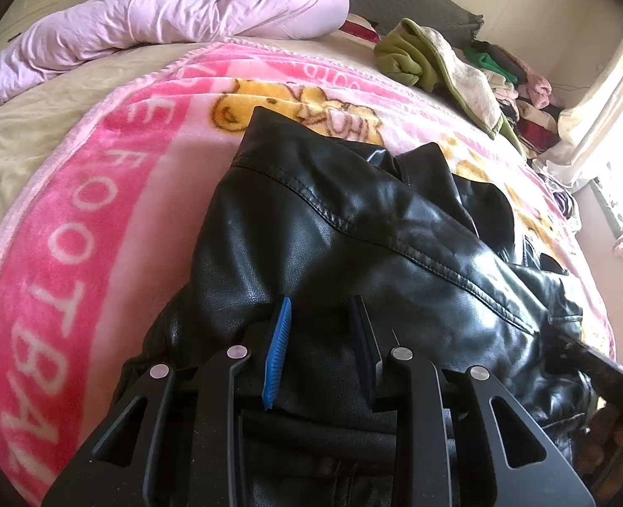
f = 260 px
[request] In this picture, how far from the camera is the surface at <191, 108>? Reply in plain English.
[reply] In camera coordinates, the surface at <191, 108> has a depth of 20.1 centimeters.
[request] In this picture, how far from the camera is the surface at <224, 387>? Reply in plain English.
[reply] In camera coordinates, the surface at <224, 387> has a depth of 6.1 centimeters.
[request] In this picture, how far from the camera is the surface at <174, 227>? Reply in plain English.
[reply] In camera coordinates, the surface at <174, 227> has a depth of 13.8 centimeters.
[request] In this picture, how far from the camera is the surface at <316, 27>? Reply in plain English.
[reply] In camera coordinates, the surface at <316, 27> has a depth of 57.3 centimeters.
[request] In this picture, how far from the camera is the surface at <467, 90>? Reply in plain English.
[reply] In camera coordinates, the surface at <467, 90> has a depth of 58.6 centimeters.
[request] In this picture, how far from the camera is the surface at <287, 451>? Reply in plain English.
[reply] In camera coordinates, the surface at <287, 451> has a depth of 7.7 centimeters.
